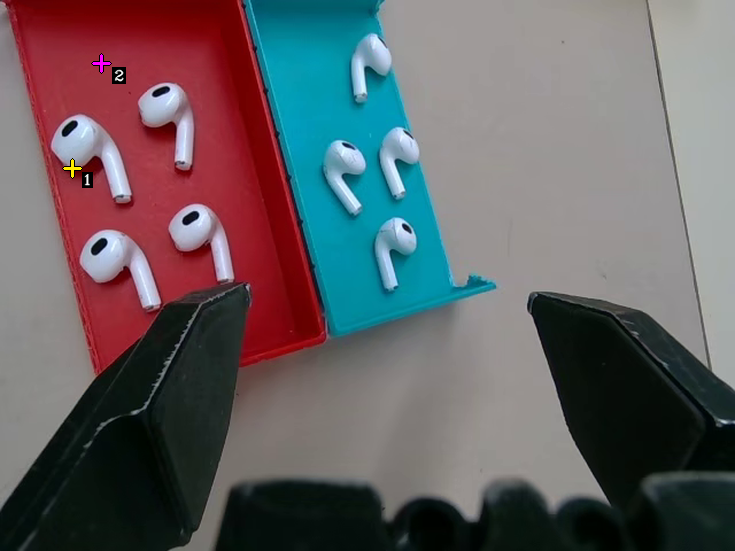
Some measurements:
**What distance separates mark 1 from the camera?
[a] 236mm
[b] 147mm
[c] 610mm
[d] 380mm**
[b] 147mm

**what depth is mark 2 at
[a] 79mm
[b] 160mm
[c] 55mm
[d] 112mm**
[b] 160mm

